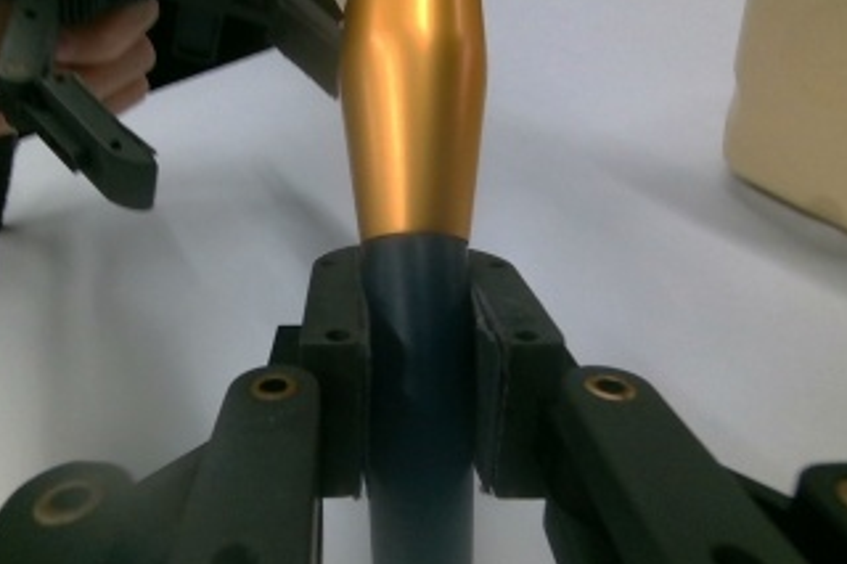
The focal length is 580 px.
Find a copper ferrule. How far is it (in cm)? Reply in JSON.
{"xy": [411, 54], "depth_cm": 7.7}
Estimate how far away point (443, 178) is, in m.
0.08
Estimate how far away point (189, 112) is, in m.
0.44
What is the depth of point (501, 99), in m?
0.33
